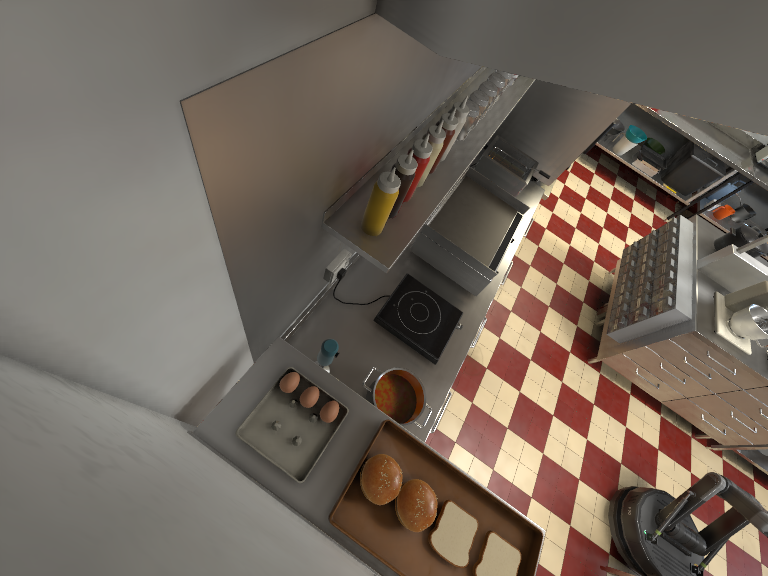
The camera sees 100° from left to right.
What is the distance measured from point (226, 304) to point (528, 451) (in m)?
2.424

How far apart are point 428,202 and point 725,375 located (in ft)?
8.512

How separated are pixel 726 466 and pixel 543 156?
10.062 feet

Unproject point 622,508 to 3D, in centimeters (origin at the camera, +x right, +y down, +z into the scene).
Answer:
(160.2, 148.1, 216.8)

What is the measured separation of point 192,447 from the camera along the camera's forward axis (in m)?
0.585

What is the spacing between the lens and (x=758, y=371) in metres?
2.020

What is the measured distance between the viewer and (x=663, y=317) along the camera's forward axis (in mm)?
2203

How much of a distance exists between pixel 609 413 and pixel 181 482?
3215mm

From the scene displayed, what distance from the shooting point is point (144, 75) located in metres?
0.265

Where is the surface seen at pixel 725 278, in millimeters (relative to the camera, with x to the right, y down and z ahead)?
(2424, -67, 2291)

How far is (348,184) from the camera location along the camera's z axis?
0.853 m

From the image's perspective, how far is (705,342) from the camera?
2053mm

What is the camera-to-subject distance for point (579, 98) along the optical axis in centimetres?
187.0

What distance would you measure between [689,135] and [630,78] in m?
4.562

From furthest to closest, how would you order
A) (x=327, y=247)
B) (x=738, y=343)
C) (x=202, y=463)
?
(x=738, y=343)
(x=327, y=247)
(x=202, y=463)

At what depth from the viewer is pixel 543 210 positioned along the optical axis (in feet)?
11.927

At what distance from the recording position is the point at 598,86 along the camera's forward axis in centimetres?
41.2

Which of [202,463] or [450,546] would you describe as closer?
[202,463]

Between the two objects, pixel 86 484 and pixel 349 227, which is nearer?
pixel 86 484

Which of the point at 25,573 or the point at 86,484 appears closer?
the point at 25,573

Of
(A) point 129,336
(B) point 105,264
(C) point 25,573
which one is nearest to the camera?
(C) point 25,573

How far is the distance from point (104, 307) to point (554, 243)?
3759 mm

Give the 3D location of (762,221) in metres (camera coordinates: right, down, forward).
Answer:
(4.954, -0.870, 4.223)
